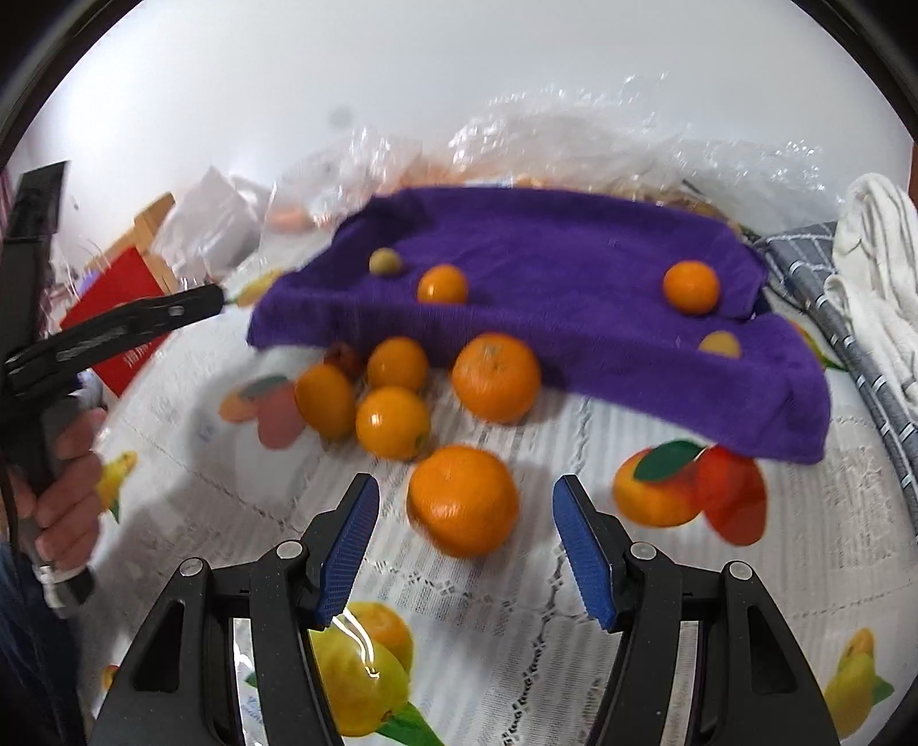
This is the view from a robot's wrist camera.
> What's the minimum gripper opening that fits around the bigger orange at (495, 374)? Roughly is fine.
4 cm.
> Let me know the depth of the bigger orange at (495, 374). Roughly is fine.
15 cm.
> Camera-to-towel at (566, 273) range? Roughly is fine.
24 cm.
